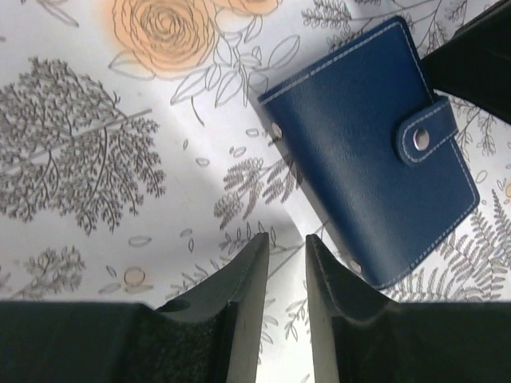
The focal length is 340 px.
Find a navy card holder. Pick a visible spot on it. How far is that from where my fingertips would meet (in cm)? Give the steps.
Where the fingertips would meet: pixel (287, 238), depth ≈ 14.9 cm
Navy card holder: pixel (357, 111), depth ≈ 14.6 cm
Ahead = object depth - fingertip depth = 14.6 - 14.9 = -0.3 cm
Right of the fingertips ≈ 3.0 cm
Down from the fingertips ≈ -5.4 cm
Distance = sqrt(ahead^2 + right^2 + down^2) = sqrt((-0.3)^2 + 3.0^2 + (-5.4)^2) = 6.2 cm
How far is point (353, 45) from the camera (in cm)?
14.4
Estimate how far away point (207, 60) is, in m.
0.14
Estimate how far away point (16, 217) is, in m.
0.12
